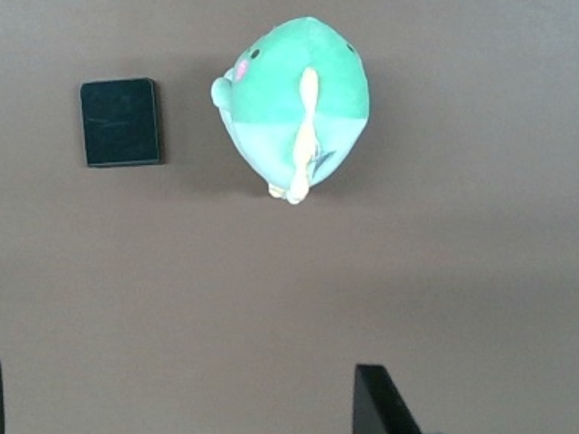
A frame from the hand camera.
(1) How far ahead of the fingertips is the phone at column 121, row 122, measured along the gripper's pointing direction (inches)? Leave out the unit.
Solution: 16.8
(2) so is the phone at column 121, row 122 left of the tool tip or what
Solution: yes
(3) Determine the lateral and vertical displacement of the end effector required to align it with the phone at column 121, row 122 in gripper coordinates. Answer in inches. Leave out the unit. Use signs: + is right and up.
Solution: (-3.3, 1.9)
